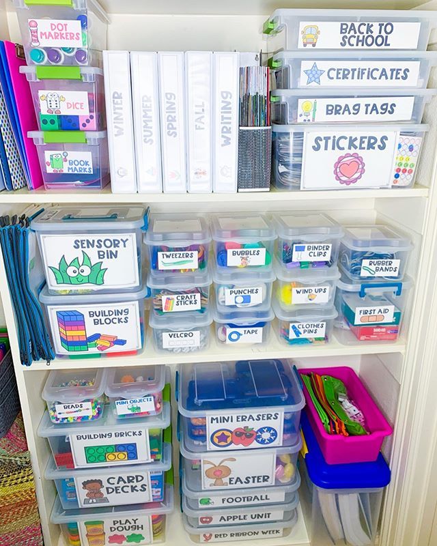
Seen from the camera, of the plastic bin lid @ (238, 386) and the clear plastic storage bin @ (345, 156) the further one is the plastic bin lid.
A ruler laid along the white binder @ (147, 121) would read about 0.9 feet.
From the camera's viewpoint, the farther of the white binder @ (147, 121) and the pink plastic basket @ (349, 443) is the pink plastic basket.
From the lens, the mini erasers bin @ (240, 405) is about 5.5 feet away.
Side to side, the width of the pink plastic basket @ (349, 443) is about 0.5 feet.
